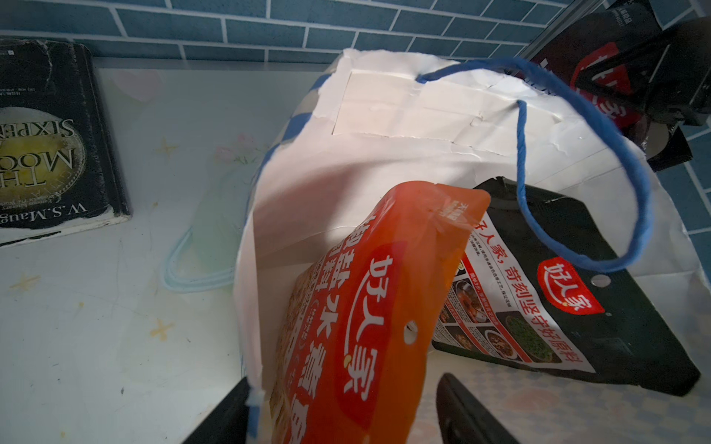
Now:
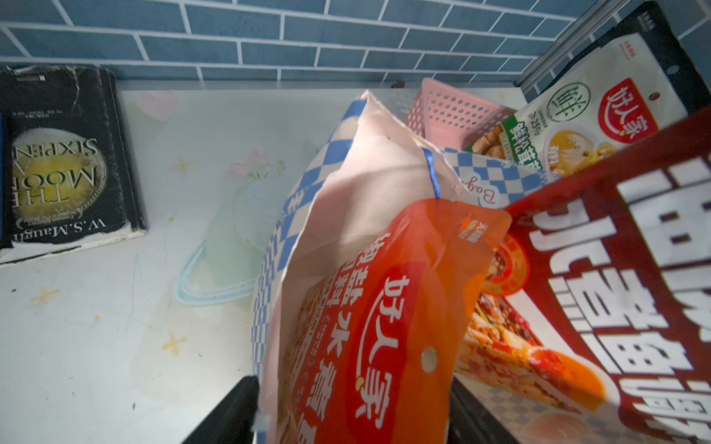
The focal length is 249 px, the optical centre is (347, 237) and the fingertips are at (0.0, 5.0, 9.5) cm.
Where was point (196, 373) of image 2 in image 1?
[185, 358]
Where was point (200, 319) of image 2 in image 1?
[188, 305]
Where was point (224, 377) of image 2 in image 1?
[213, 362]
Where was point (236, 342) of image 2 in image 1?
[224, 327]
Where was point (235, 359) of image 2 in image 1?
[224, 344]
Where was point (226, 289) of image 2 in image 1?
[214, 275]
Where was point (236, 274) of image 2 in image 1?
[224, 260]
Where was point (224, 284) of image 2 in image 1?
[212, 270]
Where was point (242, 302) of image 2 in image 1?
[231, 287]
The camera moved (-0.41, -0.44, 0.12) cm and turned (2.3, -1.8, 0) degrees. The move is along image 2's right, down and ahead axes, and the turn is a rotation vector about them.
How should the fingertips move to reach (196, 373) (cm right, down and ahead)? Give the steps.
Same point in image 1: (185, 358)
Lens distortion: small
With the camera's turn undone = (185, 358) rotated by (-2.3, 1.8, 0) degrees = (193, 368)
Shift in y = 368 - 373 = -5 px, too small to triangulate
Estimated depth ≈ 28.2 cm
Right of the camera ≈ -17.1 cm
Down from the camera ≈ 14.3 cm
Offset = (right, down, depth) - fingertips = (-17.1, 14.3, 28.2) - (0.0, 5.0, 9.5) = (-17.1, 9.3, 18.7) cm
Between the fingers? no
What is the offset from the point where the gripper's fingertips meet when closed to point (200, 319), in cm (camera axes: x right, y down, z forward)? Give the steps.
Same point in image 1: (188, 305)
Lens distortion: small
With the camera's turn undone = (188, 305) rotated by (-2.3, 1.8, 0) degrees = (197, 314)
Shift in y = 314 - 319 = -5 px, too small to triangulate
Estimated depth ≈ 29.6 cm
Right of the camera ≈ -17.5 cm
Down from the camera ≈ 9.1 cm
Offset = (right, down, depth) - fingertips = (-17.5, 9.1, 29.6) - (0.0, 5.0, 9.5) = (-17.5, 4.1, 20.1) cm
Between the fingers? no
